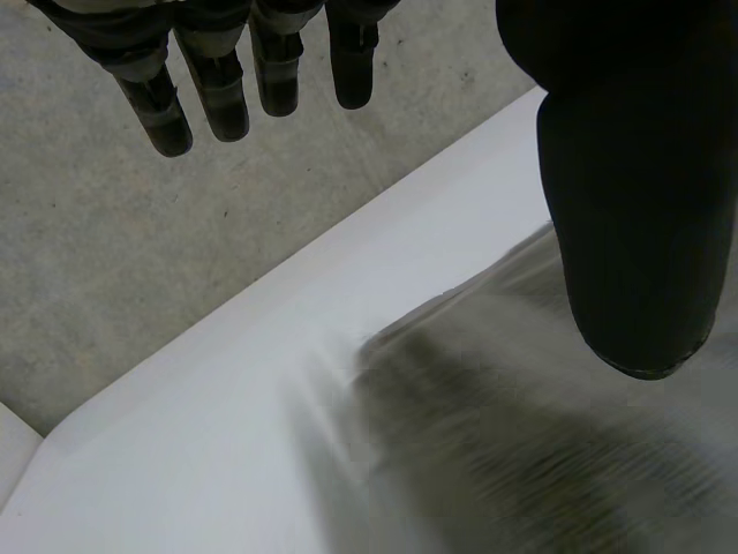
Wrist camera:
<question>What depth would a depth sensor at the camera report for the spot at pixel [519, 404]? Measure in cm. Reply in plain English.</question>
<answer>Looks like 20.5 centimetres.</answer>
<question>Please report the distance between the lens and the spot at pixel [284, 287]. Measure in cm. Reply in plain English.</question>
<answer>Roughly 54.3 centimetres from the viewpoint.</answer>
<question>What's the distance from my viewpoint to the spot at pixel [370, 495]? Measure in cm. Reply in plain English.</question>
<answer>20.6 centimetres.</answer>
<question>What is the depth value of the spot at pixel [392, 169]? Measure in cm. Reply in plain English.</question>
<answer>Roughly 69.2 centimetres.</answer>
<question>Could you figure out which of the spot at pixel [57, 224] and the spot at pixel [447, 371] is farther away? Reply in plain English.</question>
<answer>The spot at pixel [57, 224] is the more distant one.</answer>
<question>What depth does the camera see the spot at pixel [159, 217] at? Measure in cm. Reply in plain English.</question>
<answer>Around 59.0 centimetres.</answer>
